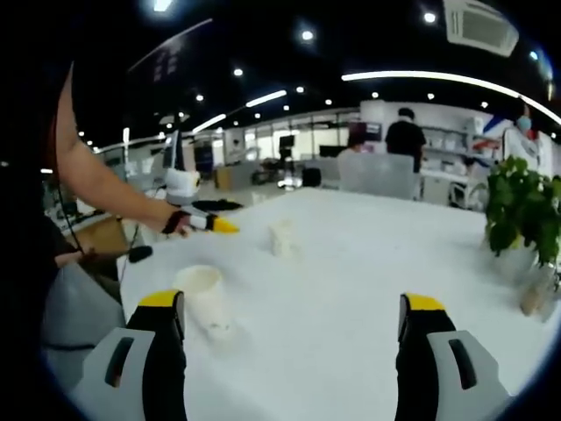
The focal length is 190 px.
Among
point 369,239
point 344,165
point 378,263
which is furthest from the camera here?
point 344,165

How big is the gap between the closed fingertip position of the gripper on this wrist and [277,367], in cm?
16.5

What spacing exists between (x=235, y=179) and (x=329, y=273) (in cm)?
515.0

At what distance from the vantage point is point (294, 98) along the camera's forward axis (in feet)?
16.356

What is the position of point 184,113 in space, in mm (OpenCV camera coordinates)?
(-3022, -2890, 4147)

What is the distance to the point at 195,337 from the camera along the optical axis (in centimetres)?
22.5

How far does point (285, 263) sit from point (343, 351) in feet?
0.865

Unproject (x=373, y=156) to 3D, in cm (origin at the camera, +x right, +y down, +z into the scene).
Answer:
(52.0, -35.2, 101.9)

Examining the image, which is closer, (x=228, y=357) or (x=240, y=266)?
(x=228, y=357)

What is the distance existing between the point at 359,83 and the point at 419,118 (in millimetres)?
1747

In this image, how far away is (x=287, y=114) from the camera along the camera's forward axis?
5.253 m

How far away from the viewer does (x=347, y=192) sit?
3.662 feet

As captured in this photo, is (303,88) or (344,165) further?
(303,88)

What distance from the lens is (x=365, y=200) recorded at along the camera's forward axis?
0.924 m

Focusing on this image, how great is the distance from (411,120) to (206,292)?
2563 millimetres

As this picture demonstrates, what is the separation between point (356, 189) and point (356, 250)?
0.740 meters

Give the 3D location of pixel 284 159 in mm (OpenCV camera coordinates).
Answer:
(-139, -1573, 5190)

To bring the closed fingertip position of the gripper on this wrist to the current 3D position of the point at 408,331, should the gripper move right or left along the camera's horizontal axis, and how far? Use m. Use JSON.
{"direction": "right", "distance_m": 0.044}

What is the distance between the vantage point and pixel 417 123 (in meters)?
3.429

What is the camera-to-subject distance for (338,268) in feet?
1.319

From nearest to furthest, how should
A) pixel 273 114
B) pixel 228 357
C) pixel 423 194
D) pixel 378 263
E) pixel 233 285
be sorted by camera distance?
pixel 228 357 → pixel 233 285 → pixel 378 263 → pixel 423 194 → pixel 273 114

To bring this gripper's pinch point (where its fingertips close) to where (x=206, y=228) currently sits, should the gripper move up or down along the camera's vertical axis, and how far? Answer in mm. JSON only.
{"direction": "up", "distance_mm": 27}

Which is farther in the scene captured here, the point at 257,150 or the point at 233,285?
the point at 257,150

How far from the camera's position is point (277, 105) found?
518.1 centimetres

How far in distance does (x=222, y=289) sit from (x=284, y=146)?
496.4 cm

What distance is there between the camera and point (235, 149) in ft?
17.520

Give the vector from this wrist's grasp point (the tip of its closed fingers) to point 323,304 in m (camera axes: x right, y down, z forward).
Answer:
(0.051, 0.108, 0.173)
